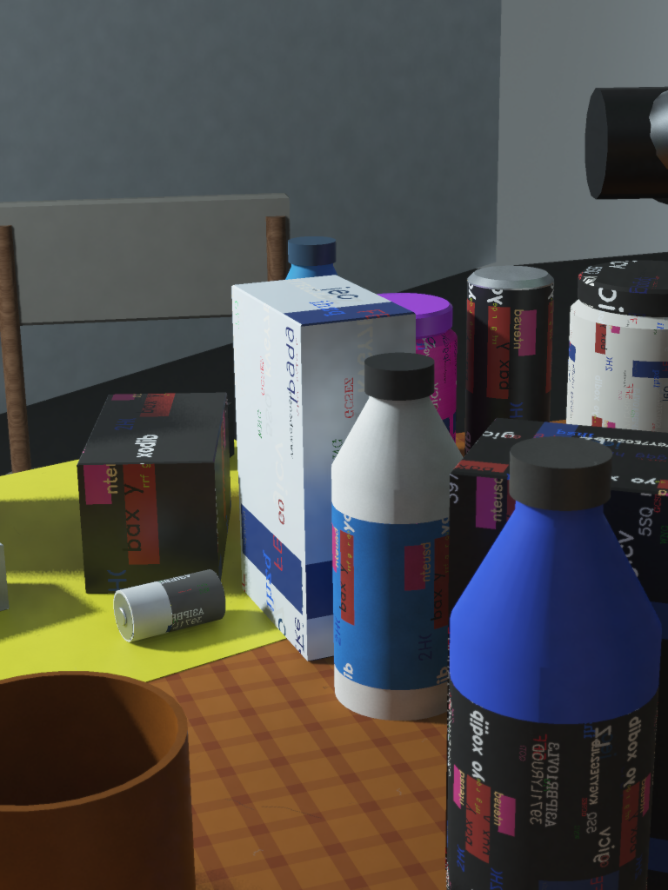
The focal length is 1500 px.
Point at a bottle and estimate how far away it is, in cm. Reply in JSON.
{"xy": [552, 691], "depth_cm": 43.3}
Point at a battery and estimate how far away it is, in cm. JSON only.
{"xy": [169, 605], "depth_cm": 73.3}
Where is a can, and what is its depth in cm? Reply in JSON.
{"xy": [508, 347], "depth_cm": 90.4}
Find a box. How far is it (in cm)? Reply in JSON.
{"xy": [155, 489], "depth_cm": 77.5}
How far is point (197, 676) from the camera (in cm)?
70.3
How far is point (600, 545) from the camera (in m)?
0.440
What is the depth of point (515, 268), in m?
0.931
